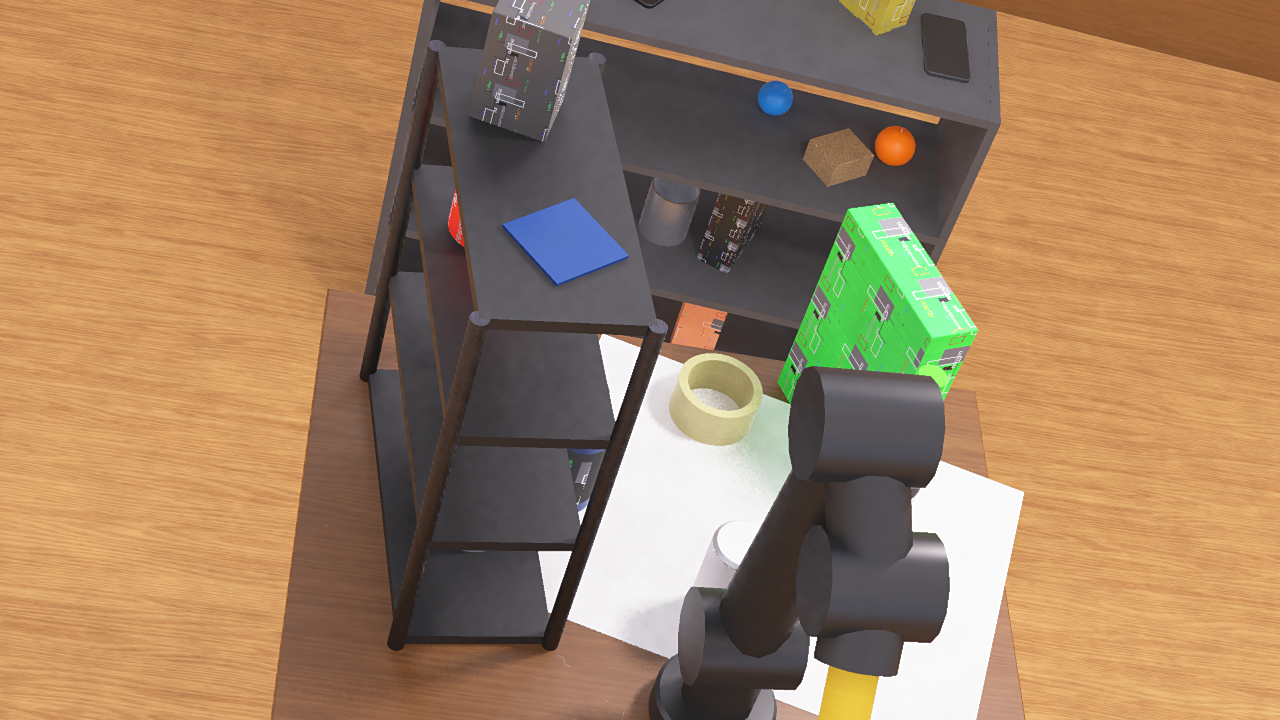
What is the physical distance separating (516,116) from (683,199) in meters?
1.717

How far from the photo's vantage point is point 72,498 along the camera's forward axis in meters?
3.375

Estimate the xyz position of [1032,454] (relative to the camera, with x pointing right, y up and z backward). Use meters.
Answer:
(0.700, -0.169, -3.928)

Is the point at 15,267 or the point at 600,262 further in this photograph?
the point at 15,267

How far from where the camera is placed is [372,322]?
2.332 meters

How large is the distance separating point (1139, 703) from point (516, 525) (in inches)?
71.21

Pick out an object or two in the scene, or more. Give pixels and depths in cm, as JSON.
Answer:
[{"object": "tile", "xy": [565, 241], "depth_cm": 192.5}]

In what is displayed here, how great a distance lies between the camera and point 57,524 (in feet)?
10.942

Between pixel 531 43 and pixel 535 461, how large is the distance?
0.433 m

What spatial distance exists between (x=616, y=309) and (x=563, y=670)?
47.0 cm

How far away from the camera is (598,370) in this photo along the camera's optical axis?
2044mm

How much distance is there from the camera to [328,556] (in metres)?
2.221

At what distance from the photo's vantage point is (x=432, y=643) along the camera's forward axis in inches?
85.71

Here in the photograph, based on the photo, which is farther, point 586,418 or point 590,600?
point 590,600

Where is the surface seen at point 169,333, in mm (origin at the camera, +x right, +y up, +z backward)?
(-780, 44, -3650)

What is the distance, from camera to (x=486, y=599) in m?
2.214

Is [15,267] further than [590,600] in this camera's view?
Yes

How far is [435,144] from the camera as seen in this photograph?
12.235 ft
